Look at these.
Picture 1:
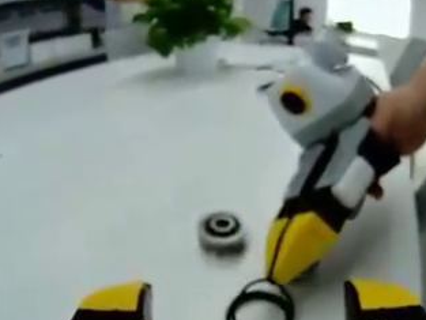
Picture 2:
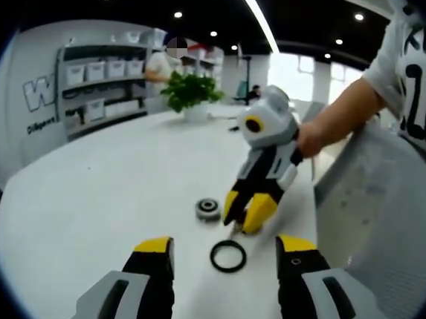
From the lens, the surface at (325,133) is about 0.232 m away.
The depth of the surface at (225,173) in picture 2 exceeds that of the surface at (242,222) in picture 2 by 0.159 m.
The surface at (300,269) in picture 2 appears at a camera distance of 0.057 m.
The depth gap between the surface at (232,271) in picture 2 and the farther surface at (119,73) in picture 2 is 1.555 m.
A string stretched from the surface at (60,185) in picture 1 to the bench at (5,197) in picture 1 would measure 0.083 m.
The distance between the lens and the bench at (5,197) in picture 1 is 0.298 m.
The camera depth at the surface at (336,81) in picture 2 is 3.360 m.
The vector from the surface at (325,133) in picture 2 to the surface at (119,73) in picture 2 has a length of 2.419 m.
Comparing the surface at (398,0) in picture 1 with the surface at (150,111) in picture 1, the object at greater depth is the surface at (398,0) in picture 1.
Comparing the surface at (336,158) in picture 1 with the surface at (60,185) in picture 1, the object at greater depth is the surface at (60,185) in picture 1.
